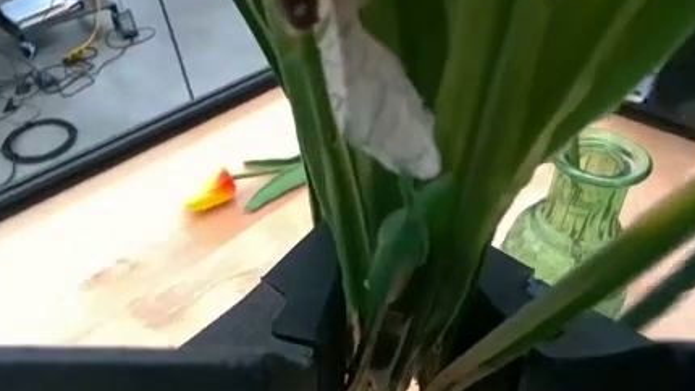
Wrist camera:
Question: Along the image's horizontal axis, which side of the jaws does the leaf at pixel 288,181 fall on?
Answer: Left

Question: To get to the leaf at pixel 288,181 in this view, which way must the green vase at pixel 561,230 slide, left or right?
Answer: Left

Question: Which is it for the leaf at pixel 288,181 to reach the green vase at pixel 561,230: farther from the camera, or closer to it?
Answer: Closer

